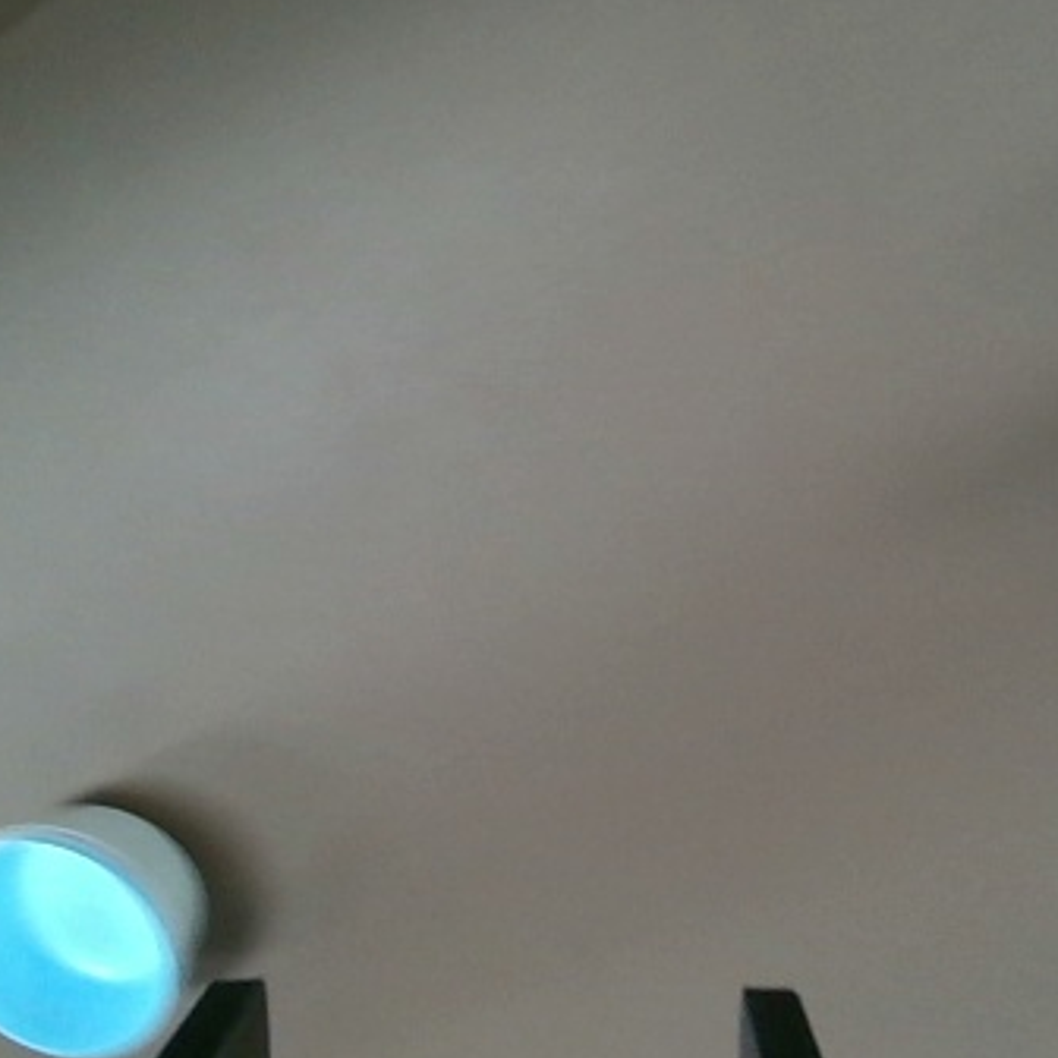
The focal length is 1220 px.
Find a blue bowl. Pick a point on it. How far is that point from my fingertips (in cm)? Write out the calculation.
Where the fingertips would meet: at (510, 1040), depth ≈ 16.4 cm
Blue bowl: at (48, 946), depth ≈ 60.7 cm
Forward = object depth − fingertip depth = 60.7 − 16.4 = 44.3 cm
Right of the fingertips ≈ -26.1 cm
Down from the fingertips ≈ 11.5 cm
Distance = √(forward² + right² + down²) = √(44.3² + (-26.1)² + 11.5²) = 52.7 cm
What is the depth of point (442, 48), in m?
0.48
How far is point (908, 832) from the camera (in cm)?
55.1
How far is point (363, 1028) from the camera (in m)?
0.63
